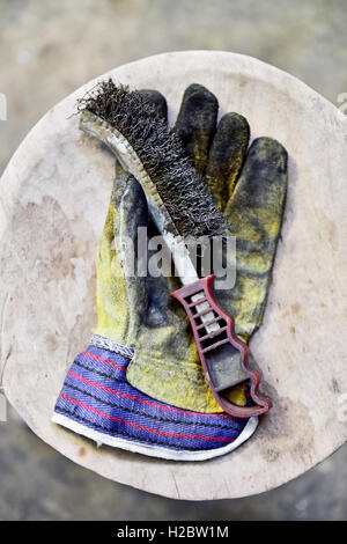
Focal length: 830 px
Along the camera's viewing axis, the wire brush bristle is five hundred eighty-nine millimetres out.
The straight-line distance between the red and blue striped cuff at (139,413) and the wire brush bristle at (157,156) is one hundred eighty-five millimetres.
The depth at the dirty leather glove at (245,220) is six hundred twenty-one millimetres.
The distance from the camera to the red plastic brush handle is five hundred ninety-three millimetres.
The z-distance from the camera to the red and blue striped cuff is six hundred three millimetres.
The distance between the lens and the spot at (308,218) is six hundred twenty-nine millimetres.
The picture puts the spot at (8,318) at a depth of six hundred twenty-nine millimetres.
